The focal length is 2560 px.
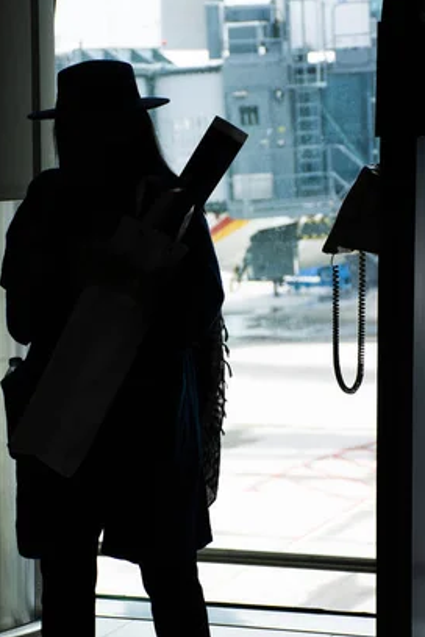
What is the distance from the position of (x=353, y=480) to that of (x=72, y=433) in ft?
10.5

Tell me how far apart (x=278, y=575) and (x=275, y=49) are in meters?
1.85

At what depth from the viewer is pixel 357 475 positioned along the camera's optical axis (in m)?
8.64

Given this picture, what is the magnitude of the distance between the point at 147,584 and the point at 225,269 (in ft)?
9.89

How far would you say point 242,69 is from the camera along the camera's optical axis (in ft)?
28.4

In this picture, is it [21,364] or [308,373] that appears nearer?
[21,364]

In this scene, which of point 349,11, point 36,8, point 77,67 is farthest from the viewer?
point 349,11

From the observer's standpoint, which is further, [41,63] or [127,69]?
[41,63]

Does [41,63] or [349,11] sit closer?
[41,63]

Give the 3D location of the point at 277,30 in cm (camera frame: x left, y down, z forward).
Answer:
(-22, -97, 859)

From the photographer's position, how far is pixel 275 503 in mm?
8774

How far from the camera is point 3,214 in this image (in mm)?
6860

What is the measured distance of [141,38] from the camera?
875 cm

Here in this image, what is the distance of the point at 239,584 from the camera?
28.9 feet

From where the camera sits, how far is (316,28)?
335 inches

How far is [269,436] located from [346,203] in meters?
2.99

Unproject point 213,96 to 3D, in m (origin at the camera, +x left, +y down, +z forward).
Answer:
(0.00, -0.76, 8.70)

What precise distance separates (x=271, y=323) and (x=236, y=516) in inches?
26.7

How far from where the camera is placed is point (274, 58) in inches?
339

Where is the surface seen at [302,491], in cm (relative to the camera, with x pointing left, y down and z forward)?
(-31, 59, 879)

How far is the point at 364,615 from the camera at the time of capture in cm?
827

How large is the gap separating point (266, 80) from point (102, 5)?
2.05 feet

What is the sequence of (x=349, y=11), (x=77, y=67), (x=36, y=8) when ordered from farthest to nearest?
(x=349, y=11) → (x=36, y=8) → (x=77, y=67)
